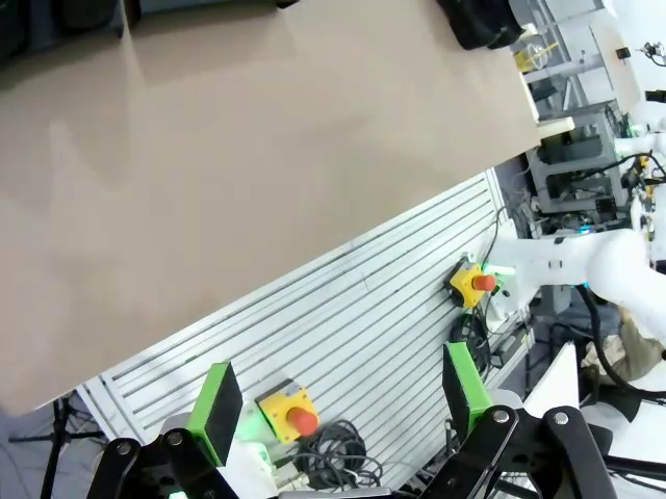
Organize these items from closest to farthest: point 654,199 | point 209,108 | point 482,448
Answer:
1. point 482,448
2. point 209,108
3. point 654,199

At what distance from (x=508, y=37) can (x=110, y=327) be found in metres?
0.933

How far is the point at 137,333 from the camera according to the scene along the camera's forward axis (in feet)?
1.219

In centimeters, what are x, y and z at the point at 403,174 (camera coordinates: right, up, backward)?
(10.7, 12.9, -58.5)

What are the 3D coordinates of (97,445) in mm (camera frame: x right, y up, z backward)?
(-838, -667, -1019)

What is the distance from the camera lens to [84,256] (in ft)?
1.112

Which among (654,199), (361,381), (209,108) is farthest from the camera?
(654,199)

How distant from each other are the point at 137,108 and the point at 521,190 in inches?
99.63

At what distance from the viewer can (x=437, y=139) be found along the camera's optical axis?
63.4 cm

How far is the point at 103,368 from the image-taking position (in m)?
0.347

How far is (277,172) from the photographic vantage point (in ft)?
1.529

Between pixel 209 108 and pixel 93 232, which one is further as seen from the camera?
pixel 209 108

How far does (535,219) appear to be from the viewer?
2470 mm

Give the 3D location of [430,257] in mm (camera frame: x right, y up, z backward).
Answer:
(207, -4, -812)

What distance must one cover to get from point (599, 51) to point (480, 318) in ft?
6.344

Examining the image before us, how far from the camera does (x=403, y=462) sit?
772mm

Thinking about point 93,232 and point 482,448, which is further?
point 93,232

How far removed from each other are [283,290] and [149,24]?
0.454m

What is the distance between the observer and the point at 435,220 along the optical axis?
82.3cm

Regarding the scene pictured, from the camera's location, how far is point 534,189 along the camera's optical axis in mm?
2483

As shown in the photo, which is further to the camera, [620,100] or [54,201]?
[620,100]

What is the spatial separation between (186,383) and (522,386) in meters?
2.593

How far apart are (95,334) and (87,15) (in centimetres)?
33.1
